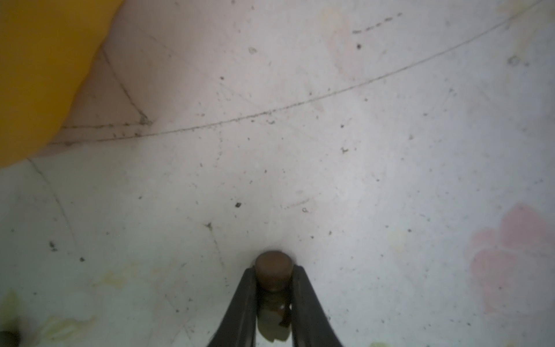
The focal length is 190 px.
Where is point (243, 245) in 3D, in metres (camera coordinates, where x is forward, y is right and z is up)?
(0.092, -0.014, -0.034)

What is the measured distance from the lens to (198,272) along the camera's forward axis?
9.3cm

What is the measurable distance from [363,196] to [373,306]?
0.189 feet

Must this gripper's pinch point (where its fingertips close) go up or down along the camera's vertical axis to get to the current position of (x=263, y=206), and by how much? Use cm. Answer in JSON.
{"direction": "up", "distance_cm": 3.4}

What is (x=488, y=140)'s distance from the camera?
0.090 m

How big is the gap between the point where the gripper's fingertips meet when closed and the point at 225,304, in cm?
2.7

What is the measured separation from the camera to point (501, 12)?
8.1 centimetres

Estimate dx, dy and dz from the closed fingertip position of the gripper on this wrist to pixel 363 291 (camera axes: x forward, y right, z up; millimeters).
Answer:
(5, 46, -9)

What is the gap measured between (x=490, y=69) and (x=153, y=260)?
17.2cm

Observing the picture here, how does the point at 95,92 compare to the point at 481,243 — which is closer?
the point at 95,92

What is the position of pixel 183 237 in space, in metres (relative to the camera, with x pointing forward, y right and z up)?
(0.090, -0.042, -0.029)

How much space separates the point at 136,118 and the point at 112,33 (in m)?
0.031

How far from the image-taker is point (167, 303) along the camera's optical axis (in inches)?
3.75

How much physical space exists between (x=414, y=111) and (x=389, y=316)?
9.9cm

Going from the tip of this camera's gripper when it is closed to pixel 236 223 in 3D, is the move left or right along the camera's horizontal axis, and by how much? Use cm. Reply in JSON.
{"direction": "left", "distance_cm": 1.8}

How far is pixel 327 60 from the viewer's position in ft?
0.265

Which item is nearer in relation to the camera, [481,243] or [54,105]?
[54,105]

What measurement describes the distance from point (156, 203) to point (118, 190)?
0.055 feet

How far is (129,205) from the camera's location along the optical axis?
87 millimetres

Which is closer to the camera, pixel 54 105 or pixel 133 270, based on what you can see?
pixel 54 105

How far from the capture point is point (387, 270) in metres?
0.099

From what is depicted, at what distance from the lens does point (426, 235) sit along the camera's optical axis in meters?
0.097

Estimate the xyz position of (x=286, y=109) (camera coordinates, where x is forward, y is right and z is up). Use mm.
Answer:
(83, 5, 24)

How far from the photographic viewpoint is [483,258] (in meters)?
0.100
